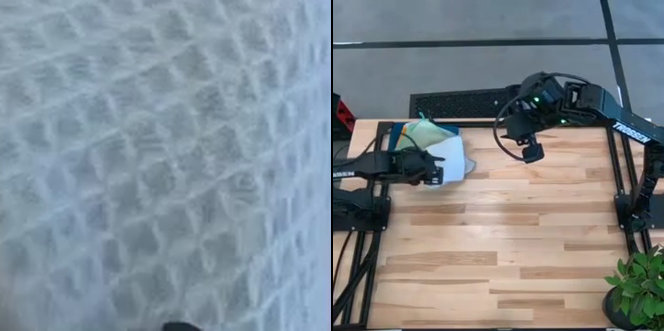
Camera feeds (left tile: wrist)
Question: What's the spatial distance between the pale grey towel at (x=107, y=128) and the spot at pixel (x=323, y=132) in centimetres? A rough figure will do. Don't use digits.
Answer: five centimetres

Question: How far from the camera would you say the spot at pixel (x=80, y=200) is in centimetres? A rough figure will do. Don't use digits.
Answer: eleven centimetres

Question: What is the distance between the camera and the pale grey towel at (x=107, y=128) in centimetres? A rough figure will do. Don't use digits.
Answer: eleven centimetres

